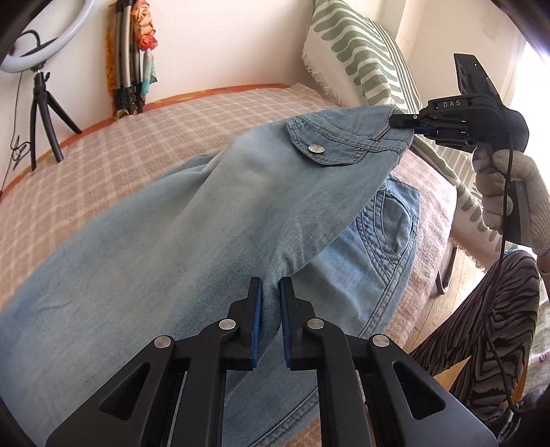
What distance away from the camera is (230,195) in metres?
0.176

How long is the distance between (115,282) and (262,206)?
141mm

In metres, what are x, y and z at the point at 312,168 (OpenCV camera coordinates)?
(0.045, -0.065, 0.222)

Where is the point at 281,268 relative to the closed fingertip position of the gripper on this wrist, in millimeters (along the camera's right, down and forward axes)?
(7, -8, 9)

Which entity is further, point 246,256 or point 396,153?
point 396,153

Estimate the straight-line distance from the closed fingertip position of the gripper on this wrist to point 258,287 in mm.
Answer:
19

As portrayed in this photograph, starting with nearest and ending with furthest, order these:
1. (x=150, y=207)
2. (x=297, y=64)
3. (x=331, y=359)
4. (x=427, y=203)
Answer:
(x=331, y=359), (x=150, y=207), (x=427, y=203), (x=297, y=64)

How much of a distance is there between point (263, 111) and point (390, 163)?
293mm

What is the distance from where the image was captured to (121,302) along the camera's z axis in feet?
0.419

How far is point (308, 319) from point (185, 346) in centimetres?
5.2

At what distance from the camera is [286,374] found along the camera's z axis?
0.120m

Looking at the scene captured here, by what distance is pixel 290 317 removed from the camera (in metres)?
0.088

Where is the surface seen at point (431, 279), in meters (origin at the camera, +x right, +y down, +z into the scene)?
(0.187, 0.060, 0.190)

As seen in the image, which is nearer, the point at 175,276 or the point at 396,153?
the point at 175,276

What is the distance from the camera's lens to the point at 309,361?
66 mm

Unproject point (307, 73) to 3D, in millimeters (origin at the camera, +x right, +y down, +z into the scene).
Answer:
(141, -599, 651)

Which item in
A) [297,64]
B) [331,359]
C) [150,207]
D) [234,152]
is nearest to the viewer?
[331,359]

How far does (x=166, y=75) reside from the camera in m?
0.374

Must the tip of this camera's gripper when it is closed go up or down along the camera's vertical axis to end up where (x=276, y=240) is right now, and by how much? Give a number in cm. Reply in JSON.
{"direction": "up", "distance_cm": 2.6}

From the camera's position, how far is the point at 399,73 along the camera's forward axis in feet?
1.899

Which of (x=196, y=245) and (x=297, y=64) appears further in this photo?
(x=297, y=64)

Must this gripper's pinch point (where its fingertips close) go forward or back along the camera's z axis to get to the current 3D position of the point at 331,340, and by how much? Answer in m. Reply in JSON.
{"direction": "back", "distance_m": 0.062}

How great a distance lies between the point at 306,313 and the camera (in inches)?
3.56

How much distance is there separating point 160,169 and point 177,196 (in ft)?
0.302

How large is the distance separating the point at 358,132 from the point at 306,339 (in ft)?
0.841

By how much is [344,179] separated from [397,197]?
0.109 meters

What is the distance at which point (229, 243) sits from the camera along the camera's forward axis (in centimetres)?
15.1
